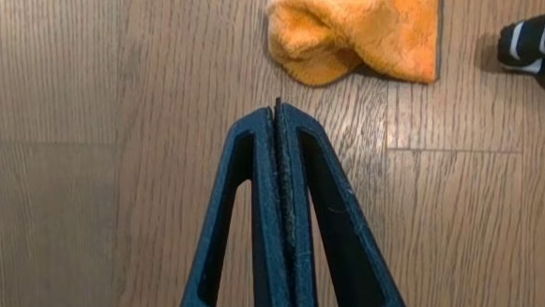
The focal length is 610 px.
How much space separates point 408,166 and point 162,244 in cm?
24.2

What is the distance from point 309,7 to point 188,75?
133 millimetres

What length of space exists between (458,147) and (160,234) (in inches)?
11.45

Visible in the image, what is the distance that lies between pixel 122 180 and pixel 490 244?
35.0 cm

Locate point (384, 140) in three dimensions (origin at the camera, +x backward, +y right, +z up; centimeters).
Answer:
(-58.1, 10.3, 1.4)

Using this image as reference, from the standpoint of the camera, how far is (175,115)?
56.8 cm

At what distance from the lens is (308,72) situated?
1.842ft

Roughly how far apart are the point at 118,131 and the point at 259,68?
146 mm

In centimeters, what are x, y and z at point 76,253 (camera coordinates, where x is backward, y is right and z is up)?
(-56.0, -18.6, -9.2)

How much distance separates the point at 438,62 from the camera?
584mm

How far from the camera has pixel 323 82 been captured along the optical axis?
1.869 ft

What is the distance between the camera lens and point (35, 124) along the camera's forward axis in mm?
560

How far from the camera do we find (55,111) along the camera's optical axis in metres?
0.561

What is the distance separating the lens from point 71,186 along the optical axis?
561mm

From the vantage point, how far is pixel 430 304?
580 mm

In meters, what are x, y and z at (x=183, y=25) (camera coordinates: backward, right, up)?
(-0.570, -0.086, 0.122)

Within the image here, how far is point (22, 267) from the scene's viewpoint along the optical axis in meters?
0.557

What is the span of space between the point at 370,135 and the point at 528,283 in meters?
0.201
